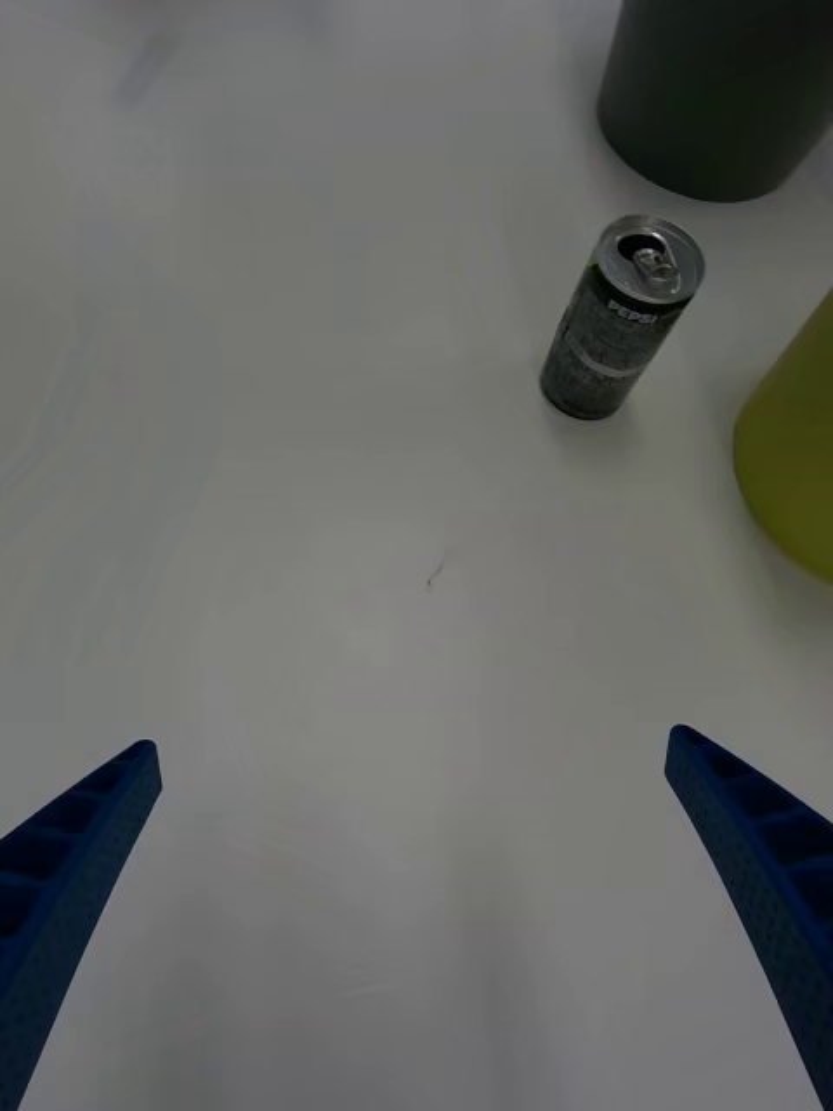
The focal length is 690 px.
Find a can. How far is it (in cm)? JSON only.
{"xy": [634, 283], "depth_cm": 30.9}
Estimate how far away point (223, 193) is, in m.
0.416
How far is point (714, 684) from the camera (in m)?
0.350
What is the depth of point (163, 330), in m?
0.374
